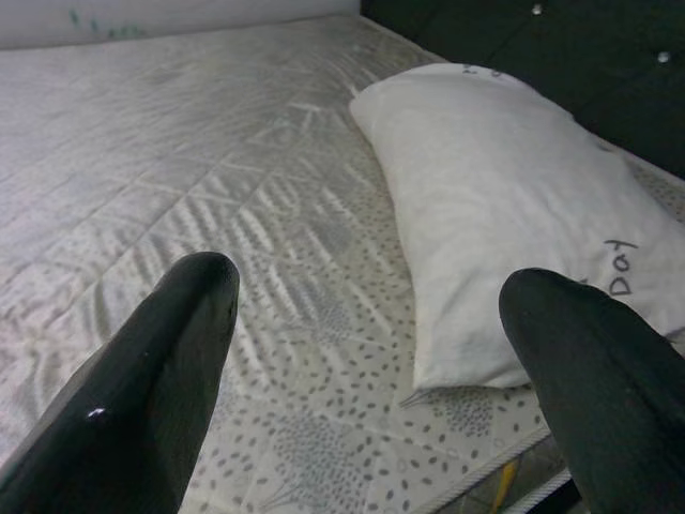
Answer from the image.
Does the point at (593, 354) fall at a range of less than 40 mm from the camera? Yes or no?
No
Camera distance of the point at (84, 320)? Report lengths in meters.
It's about 0.51 m away.
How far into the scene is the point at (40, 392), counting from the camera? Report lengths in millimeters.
It's roughly 442 mm from the lens.
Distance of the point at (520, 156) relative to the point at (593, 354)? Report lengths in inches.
The distance is about 20 in.
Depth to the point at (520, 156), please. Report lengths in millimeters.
Around 524 mm.
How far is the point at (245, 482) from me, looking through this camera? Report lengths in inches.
Its depth is about 15 in.
